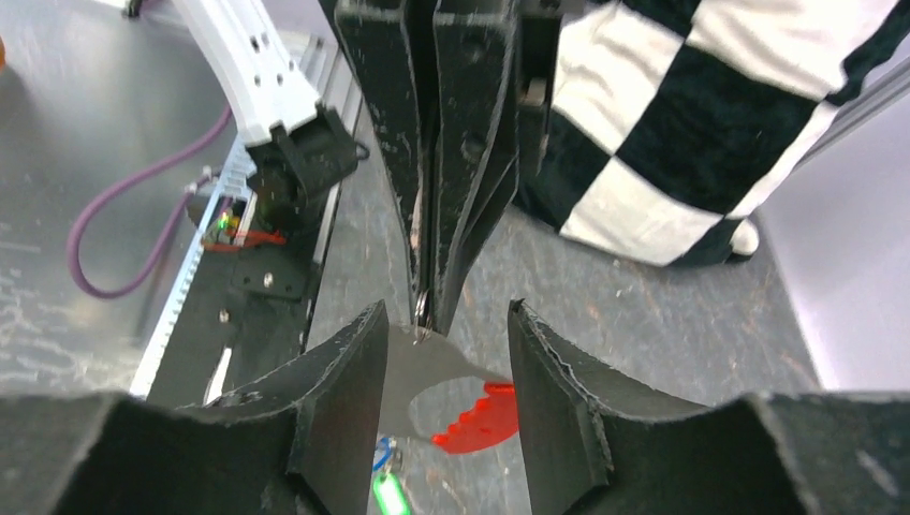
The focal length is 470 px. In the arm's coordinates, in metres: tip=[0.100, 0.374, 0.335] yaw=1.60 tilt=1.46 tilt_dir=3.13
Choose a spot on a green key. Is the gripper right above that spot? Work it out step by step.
Green key: at (386, 487)
Spot straight below the gripper: (330, 463)
Error right in the image ≈ 0.052 m
Error up in the image ≈ -0.018 m
Image right, in the arm's axes = (cos(yaw), sin(yaw)) = (cos(1.60), sin(1.60)) = (-0.029, 1.000)
Image up, in the arm's axes = (-sin(yaw), cos(yaw)) = (-1.000, -0.029)
Move = error right * image right + error up * image up = 0.052 * (-0.029, 1.000) + (-0.018) * (-1.000, -0.029) = (0.016, 0.053) m
Target = tip + move = (0.100, 0.374) + (0.016, 0.053) = (0.116, 0.427) m
Length of the move = sqrt(0.016^2 + 0.053^2) = 0.055 m
Lined up (within 0.02 m)? 0.055 >= 0.02, so no
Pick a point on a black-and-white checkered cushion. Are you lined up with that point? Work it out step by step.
Black-and-white checkered cushion: at (706, 85)
Spot straight below the gripper: (330, 463)
Error right in the image ≈ 0.285 m
Error up in the image ≈ 0.321 m
Image right, in the arm's axes = (cos(yaw), sin(yaw)) = (cos(1.60), sin(1.60)) = (-0.029, 1.000)
Image up, in the arm's axes = (-sin(yaw), cos(yaw)) = (-1.000, -0.029)
Move = error right * image right + error up * image up = 0.285 * (-0.029, 1.000) + 0.321 * (-1.000, -0.029) = (-0.329, 0.276) m
Target = tip + move = (0.100, 0.374) + (-0.329, 0.276) = (-0.229, 0.650) m
Length of the move = sqrt((-0.329)^2 + 0.276^2) = 0.429 m
Lined up (within 0.02 m)? 0.429 >= 0.02, so no
